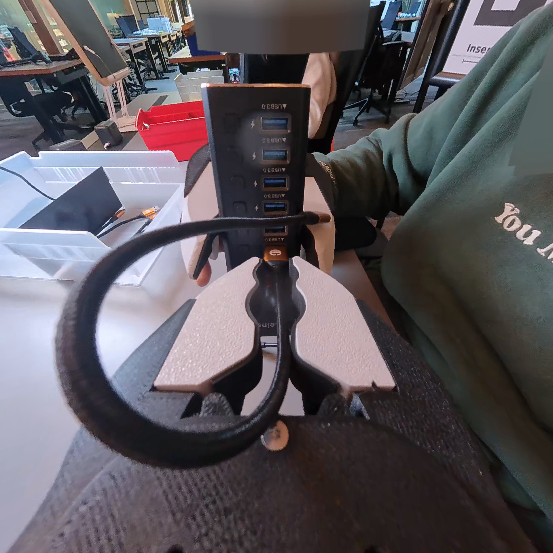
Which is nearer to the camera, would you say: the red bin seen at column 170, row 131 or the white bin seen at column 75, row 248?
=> The white bin
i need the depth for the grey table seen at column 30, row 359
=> Approximately 26 centimeters
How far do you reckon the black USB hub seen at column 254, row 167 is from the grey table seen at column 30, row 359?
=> Approximately 33 centimeters
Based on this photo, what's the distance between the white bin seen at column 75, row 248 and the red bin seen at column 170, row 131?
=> Approximately 50 centimeters
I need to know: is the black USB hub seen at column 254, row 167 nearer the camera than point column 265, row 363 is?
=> Yes
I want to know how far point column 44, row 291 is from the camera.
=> Approximately 32 centimeters
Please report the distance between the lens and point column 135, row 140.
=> Approximately 83 centimeters
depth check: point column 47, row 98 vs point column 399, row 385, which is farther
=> Point column 47, row 98
